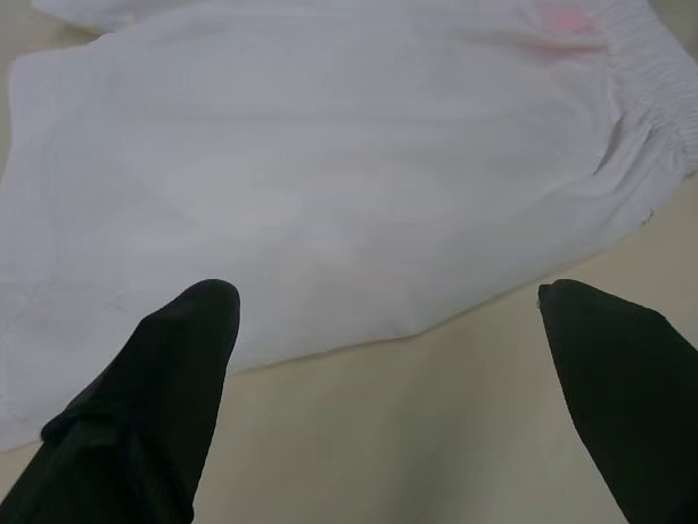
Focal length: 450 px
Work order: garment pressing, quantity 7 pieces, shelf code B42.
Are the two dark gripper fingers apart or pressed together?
They are apart.

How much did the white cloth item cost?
The photo can't tell us that.

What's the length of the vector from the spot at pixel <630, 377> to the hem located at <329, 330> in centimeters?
about 12.8 centimeters

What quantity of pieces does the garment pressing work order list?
The work order lists 7 pieces.

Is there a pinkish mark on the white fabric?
Yes, there is.

